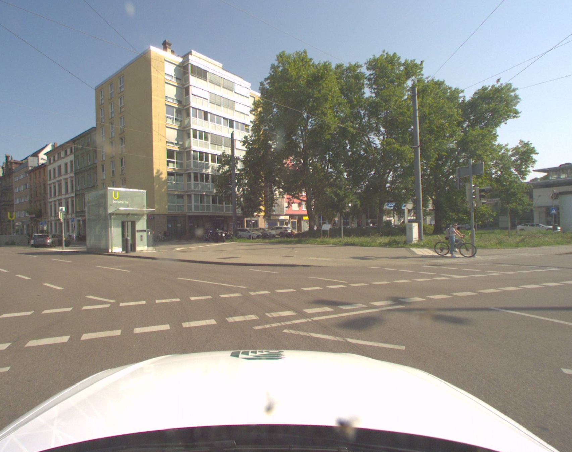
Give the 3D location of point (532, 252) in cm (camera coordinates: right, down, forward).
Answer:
(1110, 120, 1617)

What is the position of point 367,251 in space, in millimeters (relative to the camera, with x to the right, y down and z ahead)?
(3930, 1257, 16678)

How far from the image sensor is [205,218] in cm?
4291

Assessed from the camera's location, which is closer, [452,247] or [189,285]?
[189,285]

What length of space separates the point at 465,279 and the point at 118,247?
57.9 feet

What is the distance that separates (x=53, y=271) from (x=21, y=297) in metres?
4.45

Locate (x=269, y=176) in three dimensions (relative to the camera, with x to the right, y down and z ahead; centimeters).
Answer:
(-206, -546, 3681)

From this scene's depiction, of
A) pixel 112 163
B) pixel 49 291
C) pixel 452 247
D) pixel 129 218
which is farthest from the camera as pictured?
pixel 112 163

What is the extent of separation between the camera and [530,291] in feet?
21.9

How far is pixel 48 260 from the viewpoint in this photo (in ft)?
44.3

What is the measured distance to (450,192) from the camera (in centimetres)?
4247

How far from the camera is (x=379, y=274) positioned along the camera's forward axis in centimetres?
889

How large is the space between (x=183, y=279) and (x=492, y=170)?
125 feet

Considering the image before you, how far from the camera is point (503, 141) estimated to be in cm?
3984

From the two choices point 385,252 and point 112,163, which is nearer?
point 385,252

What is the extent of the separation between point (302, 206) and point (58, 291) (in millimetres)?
56393

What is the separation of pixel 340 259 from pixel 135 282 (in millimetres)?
8221

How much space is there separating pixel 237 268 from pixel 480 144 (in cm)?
3247

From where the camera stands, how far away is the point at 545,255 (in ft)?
48.2

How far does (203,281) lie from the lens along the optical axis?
304 inches

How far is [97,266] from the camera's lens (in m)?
11.1

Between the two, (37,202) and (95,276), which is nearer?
(95,276)

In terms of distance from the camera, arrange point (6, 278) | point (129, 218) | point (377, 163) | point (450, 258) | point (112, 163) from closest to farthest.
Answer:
point (6, 278) → point (450, 258) → point (129, 218) → point (377, 163) → point (112, 163)
